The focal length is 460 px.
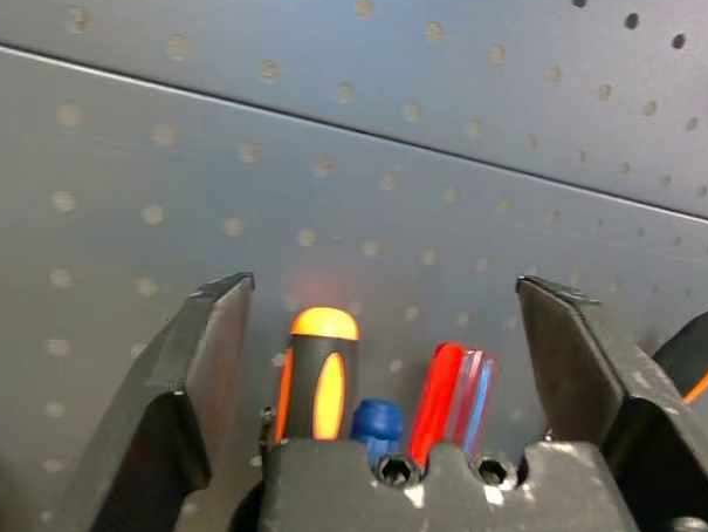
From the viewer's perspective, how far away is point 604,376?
81mm

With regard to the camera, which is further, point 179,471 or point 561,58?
point 561,58

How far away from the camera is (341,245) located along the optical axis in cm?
16.4

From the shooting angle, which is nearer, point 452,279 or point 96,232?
point 96,232

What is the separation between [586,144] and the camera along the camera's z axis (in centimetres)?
17.9

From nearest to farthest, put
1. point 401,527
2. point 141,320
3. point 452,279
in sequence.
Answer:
point 401,527
point 141,320
point 452,279

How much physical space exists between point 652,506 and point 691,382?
126 millimetres

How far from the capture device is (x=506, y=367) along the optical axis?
0.211 m

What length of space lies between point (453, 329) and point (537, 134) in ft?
0.274

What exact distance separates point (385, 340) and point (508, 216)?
0.069 meters

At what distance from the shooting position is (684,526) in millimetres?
60

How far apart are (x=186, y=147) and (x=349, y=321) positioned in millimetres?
75

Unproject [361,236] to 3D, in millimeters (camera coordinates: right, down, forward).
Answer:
(2, -11, 165)

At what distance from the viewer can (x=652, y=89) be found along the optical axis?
179 mm

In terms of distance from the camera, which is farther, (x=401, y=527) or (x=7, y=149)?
(x=7, y=149)

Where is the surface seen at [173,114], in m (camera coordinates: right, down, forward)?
(-0.052, -0.044, 0.133)

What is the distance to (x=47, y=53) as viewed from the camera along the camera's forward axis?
12.0cm

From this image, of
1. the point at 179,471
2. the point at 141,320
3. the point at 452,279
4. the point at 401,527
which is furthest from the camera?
the point at 452,279

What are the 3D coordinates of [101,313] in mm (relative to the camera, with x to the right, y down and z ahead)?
(-82, 15, 148)

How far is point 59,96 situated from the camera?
12.3 cm

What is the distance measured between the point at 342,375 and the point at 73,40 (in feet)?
0.395

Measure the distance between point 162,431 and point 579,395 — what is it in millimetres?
78

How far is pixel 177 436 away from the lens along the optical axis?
0.262 feet
